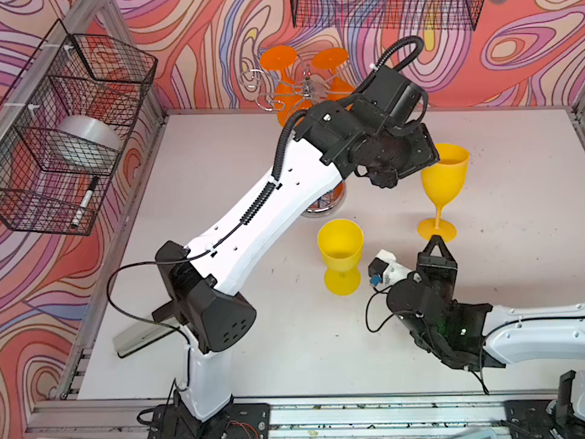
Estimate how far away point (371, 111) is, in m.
0.546
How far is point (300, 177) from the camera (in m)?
0.481
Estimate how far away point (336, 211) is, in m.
1.031
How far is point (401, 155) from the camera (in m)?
0.620
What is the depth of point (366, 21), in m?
1.102
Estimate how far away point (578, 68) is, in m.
1.192
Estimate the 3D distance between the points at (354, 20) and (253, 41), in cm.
26.0
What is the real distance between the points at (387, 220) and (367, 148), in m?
0.548
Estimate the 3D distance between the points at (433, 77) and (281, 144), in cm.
81.0
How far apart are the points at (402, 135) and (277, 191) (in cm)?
20.6
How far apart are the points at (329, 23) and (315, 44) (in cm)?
7.0
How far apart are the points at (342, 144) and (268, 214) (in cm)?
11.0
